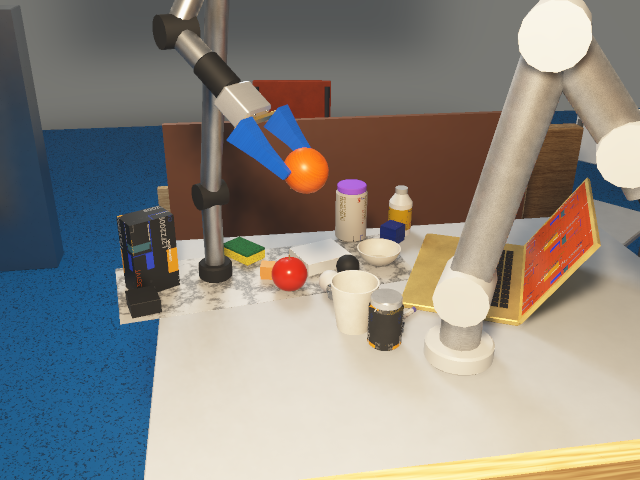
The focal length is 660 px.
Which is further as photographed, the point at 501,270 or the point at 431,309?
the point at 501,270

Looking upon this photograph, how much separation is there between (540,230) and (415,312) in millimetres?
410

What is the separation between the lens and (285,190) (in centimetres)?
197.0

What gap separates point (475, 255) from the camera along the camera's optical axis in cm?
105.1

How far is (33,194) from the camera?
3226 millimetres

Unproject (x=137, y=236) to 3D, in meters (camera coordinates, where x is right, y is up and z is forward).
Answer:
(-0.357, 0.007, 1.298)

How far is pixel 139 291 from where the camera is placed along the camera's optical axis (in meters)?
1.316

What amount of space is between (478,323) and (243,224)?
102.5cm

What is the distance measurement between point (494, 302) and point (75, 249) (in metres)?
2.834

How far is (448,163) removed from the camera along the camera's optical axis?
6.626ft

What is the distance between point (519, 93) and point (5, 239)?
300.8 centimetres

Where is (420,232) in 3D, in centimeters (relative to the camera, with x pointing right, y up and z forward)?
(25.0, 1.9, 165.1)

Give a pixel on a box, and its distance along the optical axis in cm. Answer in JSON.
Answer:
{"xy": [319, 255], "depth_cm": 147.0}

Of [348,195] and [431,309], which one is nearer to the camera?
[431,309]

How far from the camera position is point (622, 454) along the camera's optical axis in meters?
0.498

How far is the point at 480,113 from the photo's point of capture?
1967 millimetres

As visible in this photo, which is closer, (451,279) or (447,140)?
(451,279)

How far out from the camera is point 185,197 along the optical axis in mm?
1928
